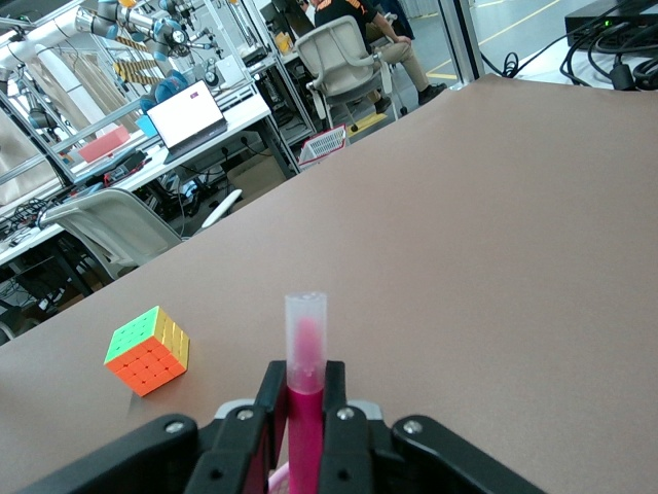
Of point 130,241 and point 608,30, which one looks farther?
point 130,241

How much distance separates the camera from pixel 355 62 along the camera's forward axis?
9.028 ft

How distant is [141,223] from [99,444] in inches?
34.69

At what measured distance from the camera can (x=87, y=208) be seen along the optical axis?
114.8cm

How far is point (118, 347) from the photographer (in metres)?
0.42

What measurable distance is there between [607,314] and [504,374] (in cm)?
8.1

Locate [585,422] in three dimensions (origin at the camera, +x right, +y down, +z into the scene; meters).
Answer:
(0.145, 0.098, 0.225)

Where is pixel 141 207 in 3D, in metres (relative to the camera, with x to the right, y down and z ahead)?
(-0.544, -0.125, 1.134)

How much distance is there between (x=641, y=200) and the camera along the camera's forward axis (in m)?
0.34

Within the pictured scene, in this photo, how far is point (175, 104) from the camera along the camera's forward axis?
6.128ft

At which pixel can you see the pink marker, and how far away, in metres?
(304,340), 0.142 metres

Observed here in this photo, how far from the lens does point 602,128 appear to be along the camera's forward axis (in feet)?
1.45

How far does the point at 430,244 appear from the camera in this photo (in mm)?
420

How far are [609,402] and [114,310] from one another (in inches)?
27.05

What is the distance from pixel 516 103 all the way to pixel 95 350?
0.73m

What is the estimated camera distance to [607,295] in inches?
11.07

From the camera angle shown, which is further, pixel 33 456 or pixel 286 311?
pixel 33 456

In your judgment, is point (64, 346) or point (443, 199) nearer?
point (443, 199)
